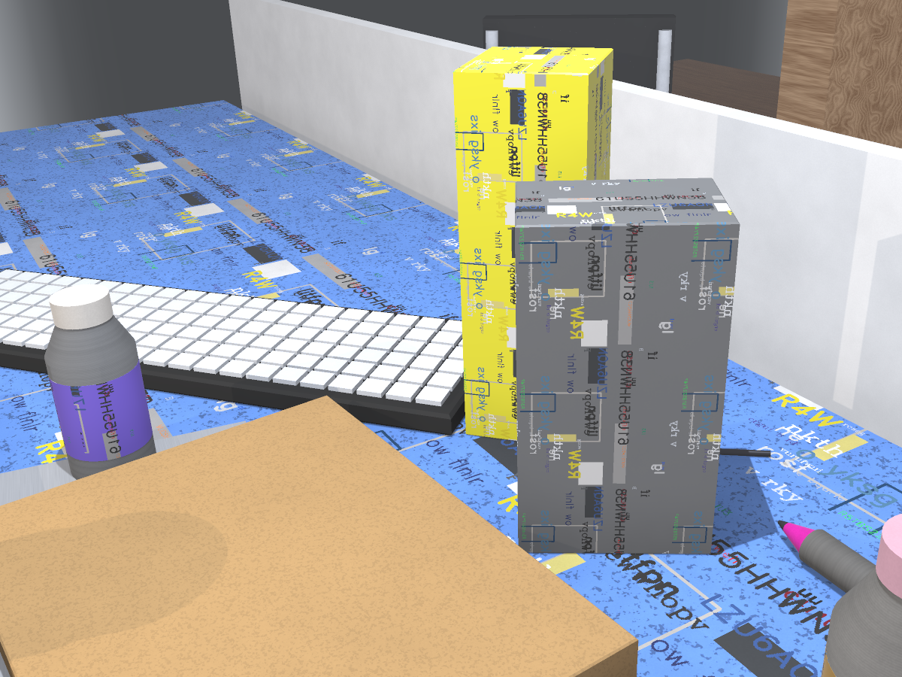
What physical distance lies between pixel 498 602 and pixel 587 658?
1.86 inches

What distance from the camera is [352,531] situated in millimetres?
468

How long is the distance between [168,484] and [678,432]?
25.3cm

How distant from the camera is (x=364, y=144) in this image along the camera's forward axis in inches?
45.28

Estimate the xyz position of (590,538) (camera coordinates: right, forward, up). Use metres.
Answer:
(0.066, 0.479, -0.095)

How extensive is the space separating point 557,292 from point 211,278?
0.47 m

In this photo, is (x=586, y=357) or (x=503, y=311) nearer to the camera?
(x=586, y=357)

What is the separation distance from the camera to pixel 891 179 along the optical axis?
0.56m

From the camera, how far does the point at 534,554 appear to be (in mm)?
484

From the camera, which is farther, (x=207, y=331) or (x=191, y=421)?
(x=207, y=331)

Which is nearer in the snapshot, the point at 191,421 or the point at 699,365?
the point at 699,365

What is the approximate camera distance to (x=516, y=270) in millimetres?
423

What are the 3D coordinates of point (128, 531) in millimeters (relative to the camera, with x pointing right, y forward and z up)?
(-151, 475, -91)

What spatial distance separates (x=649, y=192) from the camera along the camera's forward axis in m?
0.45

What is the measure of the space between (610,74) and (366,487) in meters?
0.25

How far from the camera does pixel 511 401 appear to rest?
0.57 meters

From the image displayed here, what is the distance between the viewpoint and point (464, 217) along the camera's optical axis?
20.84 inches
